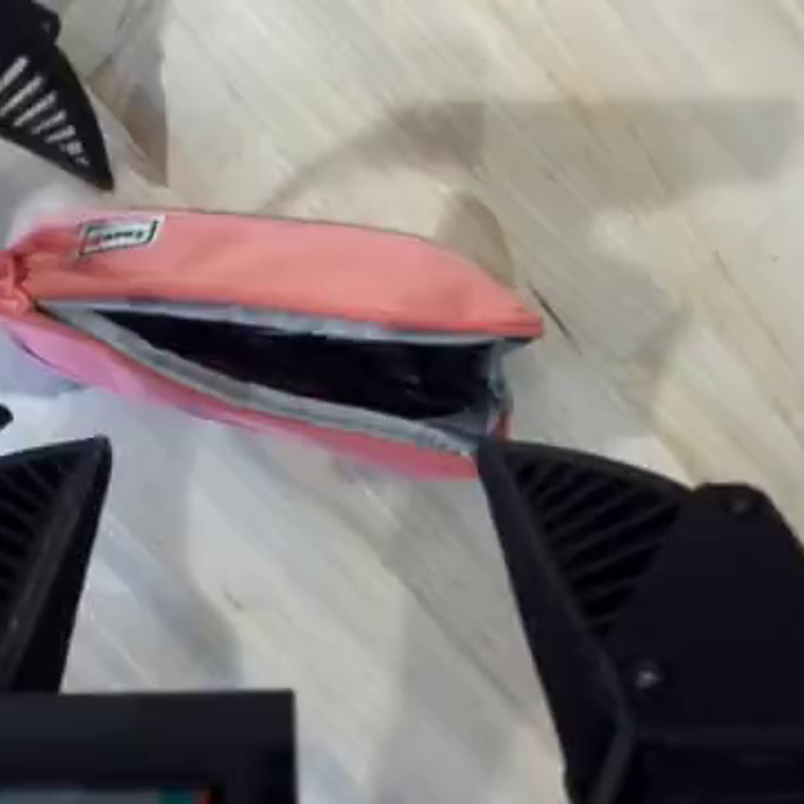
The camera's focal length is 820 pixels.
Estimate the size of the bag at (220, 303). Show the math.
Actual size ≈ 19.6 cm
Opposite edges: (12, 248), (500, 378)
Size in the image = √((500 − 12)² + (378 − 248)²) = 505 px
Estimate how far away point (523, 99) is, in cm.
33.7
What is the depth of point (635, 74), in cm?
32.8
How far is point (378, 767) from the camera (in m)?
0.43
